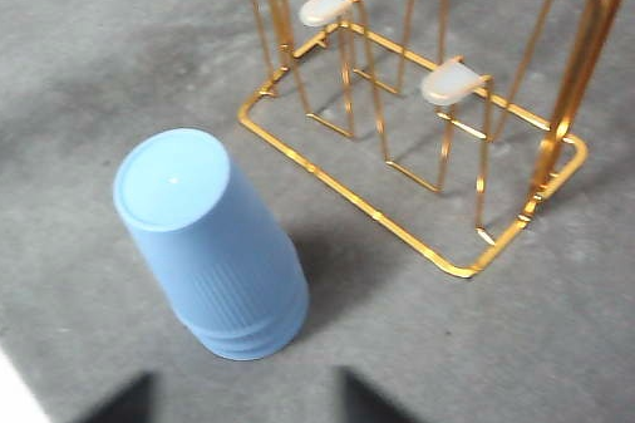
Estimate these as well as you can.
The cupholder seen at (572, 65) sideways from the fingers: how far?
Roughly 15 centimetres right for the cupholder seen at (572, 65).
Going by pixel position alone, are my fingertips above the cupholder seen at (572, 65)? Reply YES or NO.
NO.
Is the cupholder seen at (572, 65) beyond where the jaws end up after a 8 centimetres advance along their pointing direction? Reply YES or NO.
YES.
